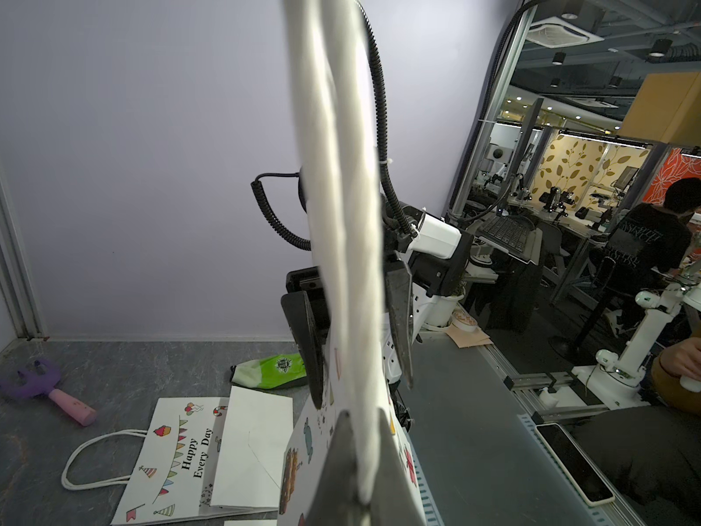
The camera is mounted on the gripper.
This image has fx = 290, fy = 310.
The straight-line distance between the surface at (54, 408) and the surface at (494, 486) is 87.5 cm.
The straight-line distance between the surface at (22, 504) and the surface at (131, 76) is 66.9 cm.
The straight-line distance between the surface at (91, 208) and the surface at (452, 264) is 73.7 cm.
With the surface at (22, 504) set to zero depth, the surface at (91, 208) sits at 17.8 cm.
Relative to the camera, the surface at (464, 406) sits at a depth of 77.1 cm.
